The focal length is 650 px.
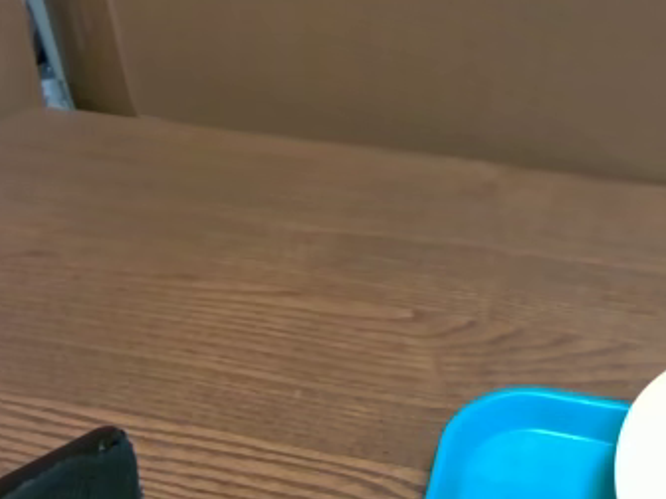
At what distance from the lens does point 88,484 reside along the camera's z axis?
0.298 feet

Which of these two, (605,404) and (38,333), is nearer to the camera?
(605,404)

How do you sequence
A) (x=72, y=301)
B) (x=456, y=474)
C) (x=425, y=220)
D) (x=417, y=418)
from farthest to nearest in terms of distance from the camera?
(x=425, y=220) → (x=72, y=301) → (x=417, y=418) → (x=456, y=474)

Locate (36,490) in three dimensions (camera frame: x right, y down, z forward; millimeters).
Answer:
(-33, 28, 81)

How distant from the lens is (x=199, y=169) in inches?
23.61

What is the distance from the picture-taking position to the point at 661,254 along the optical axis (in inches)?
17.84

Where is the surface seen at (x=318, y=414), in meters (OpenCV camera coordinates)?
(-0.006, 0.084, 0.337)

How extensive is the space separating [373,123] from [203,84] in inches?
7.49

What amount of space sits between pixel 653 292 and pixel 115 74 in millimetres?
606

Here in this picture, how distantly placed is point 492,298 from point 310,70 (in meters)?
0.322

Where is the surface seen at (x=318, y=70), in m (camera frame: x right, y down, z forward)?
(-0.012, -0.172, 0.626)

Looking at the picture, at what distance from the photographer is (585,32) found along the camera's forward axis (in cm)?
51.4

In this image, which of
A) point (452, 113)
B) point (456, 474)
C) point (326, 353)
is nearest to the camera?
point (456, 474)

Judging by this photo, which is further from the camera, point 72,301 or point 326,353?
point 72,301

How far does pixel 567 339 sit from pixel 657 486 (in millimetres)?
131

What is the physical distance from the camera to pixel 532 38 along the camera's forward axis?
20.98 inches

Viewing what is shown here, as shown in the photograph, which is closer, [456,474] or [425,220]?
[456,474]

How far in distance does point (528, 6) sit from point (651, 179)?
197 millimetres

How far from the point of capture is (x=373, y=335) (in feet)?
1.279

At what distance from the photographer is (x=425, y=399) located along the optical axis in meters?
0.341

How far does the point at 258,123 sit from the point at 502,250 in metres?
0.328

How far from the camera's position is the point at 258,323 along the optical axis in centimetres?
40.5

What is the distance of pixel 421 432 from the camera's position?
0.323 meters
